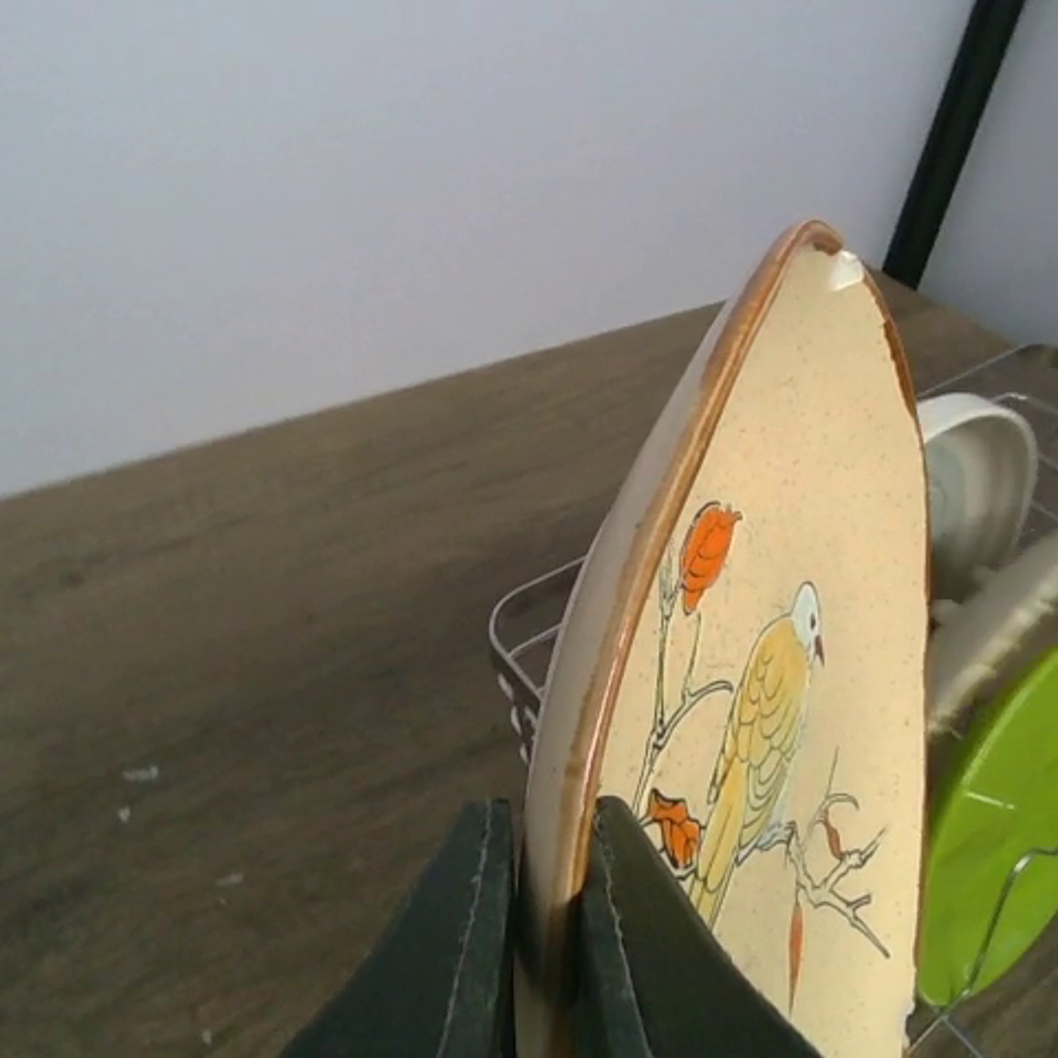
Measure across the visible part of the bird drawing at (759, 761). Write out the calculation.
Physical span ~ 5.4 cm
Opposite edges: (735, 869), (798, 589)
Span in pixels = sqrt((798 - 735)**2 + (869 - 589)**2) = 287 px
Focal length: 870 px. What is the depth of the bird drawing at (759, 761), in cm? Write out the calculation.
Distance = focal length * physical span / span in pixels = 870 * 5.4 / 287 = 16.4 cm
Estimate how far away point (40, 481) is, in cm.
52.9
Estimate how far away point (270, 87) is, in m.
0.458
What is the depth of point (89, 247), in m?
0.461
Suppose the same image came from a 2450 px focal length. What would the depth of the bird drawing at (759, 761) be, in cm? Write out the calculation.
Distance = focal length * physical span / span in pixels = 2450 * 5.4 / 287 = 46.1 cm
